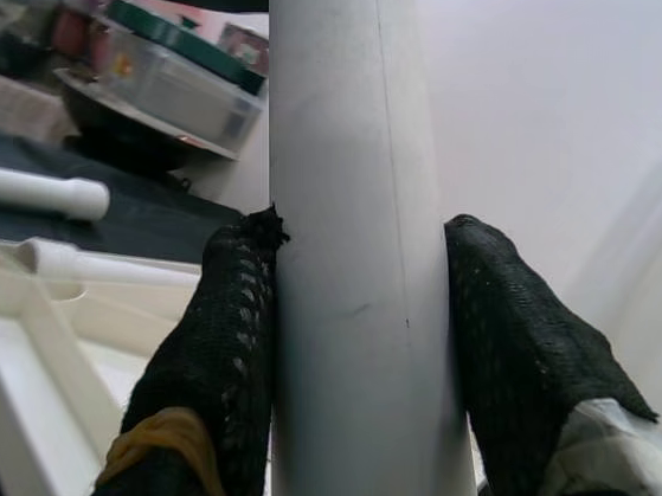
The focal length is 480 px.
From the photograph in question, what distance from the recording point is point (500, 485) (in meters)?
0.065

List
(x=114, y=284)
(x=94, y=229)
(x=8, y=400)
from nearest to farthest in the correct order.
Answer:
(x=8, y=400)
(x=114, y=284)
(x=94, y=229)

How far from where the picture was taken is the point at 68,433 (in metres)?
0.255

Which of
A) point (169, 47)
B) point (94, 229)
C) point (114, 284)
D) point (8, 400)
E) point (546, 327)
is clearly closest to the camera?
point (546, 327)

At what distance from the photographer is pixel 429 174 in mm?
87

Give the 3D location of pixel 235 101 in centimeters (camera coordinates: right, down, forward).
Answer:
(-20.9, -32.1, 102.6)

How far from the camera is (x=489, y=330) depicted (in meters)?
0.070

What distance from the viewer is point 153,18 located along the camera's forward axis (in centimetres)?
92.3

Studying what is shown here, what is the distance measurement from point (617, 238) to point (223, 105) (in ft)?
2.560

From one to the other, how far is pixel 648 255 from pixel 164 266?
0.527 m

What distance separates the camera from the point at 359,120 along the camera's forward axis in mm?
83

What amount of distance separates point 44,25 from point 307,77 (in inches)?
52.12

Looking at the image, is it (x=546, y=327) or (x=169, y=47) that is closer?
(x=546, y=327)

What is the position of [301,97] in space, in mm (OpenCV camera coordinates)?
(-6, -28, 88)

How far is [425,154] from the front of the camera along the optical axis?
87 millimetres

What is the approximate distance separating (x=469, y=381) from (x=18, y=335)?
0.320 metres

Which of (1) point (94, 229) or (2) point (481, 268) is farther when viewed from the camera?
(1) point (94, 229)

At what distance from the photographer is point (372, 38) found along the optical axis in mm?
87

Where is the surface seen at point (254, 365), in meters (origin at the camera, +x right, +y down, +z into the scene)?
(-0.010, 0.016, 0.064)

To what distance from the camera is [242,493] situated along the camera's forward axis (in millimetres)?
61

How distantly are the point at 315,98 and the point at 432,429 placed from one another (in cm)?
5.9

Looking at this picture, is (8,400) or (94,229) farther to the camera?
(94,229)
